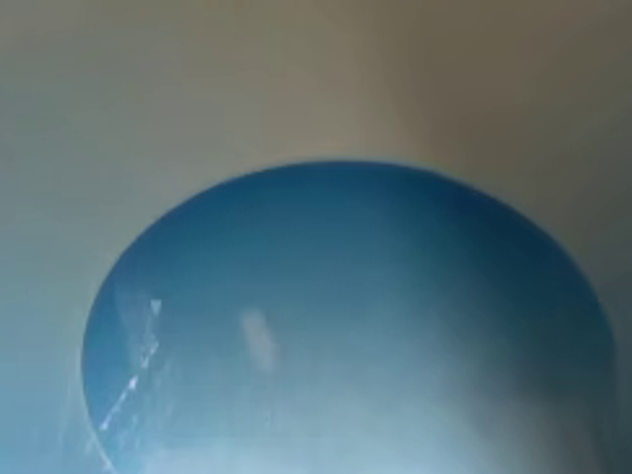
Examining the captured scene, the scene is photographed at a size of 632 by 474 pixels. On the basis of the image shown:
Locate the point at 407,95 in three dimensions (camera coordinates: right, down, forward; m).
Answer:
(0.007, -0.010, 0.062)

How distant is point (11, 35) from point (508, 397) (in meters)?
0.048

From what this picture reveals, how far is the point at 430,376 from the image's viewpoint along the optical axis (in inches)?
2.79

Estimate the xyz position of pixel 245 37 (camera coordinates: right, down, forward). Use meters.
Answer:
(-0.005, -0.014, 0.061)

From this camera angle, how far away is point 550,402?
7.1 centimetres

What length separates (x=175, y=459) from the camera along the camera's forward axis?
0.248ft

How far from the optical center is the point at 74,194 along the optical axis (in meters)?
0.067

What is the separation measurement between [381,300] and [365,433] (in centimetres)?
1.3

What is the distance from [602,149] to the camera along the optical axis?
0.204 ft

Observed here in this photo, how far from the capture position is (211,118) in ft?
0.209

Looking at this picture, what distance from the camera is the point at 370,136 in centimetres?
6.3

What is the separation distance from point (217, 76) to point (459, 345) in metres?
0.029

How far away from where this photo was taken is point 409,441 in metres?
0.074

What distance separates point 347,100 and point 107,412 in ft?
0.113

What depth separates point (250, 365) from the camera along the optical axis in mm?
72

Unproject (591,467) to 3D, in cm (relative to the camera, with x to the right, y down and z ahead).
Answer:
(2.5, 2.1, 7.3)

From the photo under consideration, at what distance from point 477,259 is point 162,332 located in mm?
27
